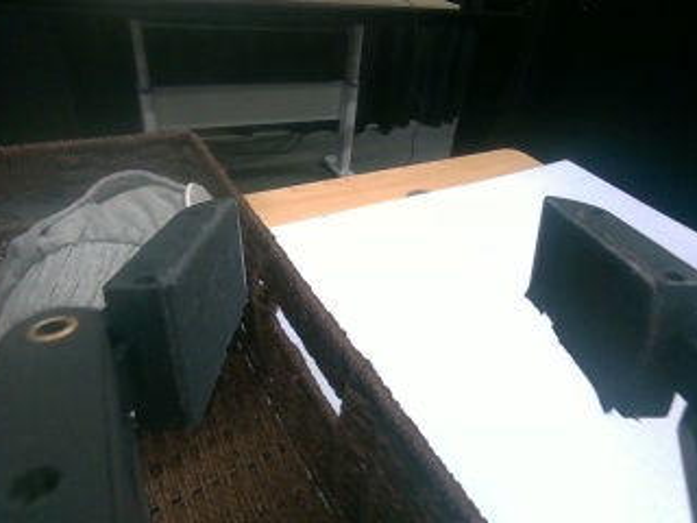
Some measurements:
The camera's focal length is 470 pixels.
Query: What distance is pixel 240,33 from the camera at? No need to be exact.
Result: about 1.7 meters
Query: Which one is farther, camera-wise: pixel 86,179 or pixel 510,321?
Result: pixel 510,321
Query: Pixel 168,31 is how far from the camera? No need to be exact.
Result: about 1.5 meters
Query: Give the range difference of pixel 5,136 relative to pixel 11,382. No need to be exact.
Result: about 1.2 meters
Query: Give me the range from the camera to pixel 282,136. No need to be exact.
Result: about 2.2 meters
